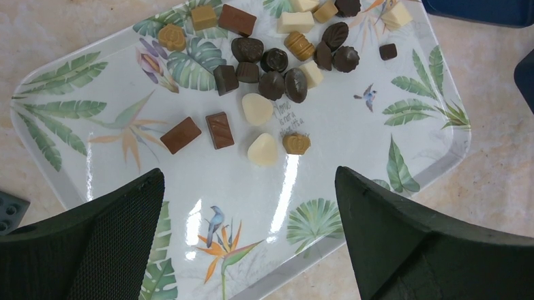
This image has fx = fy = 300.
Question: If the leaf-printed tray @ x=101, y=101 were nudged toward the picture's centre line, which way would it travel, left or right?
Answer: Right

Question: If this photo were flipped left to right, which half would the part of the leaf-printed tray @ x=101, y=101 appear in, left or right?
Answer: Right

